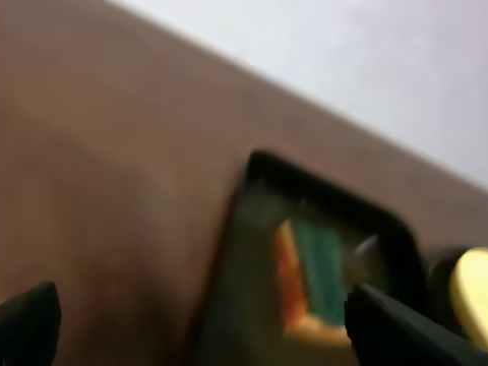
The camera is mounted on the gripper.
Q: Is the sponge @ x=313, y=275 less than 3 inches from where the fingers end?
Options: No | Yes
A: No
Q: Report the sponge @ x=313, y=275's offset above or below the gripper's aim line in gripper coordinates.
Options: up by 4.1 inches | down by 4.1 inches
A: down by 4.1 inches
